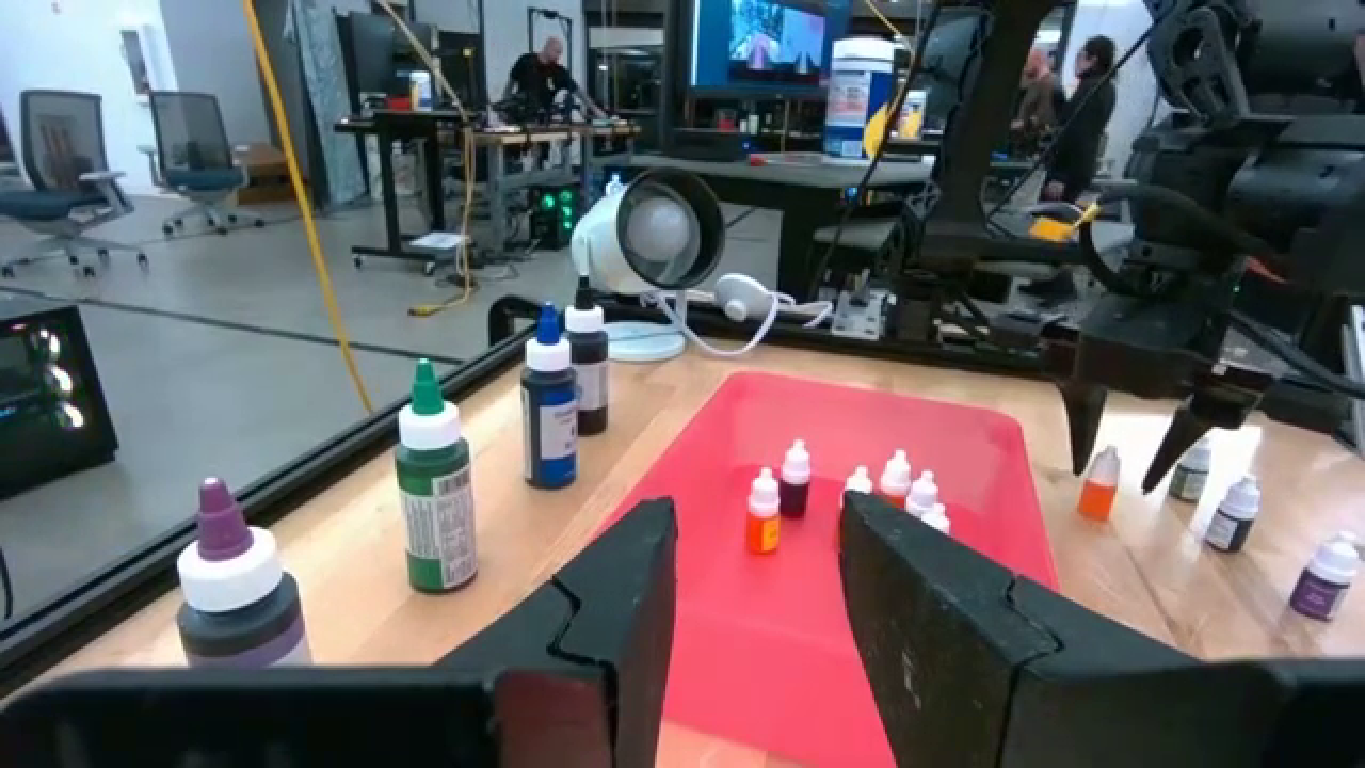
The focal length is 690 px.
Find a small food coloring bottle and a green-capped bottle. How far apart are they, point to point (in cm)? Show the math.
Small food coloring bottle: at (1101, 481), depth ≈ 44.5 cm
Green-capped bottle: at (434, 449), depth ≈ 31.9 cm
Difference across the image ≈ 38.7 cm
Depth difference = 44.5 − 31.9 = 12.6 cm
Distance = √(difference across the image² + depth difference²) = √(38.7² + 12.6²) = 40.7 cm
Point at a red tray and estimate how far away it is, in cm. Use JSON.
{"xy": [771, 692], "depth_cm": 26.3}
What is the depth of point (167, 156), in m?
3.828
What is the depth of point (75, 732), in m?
0.035
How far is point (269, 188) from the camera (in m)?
4.767
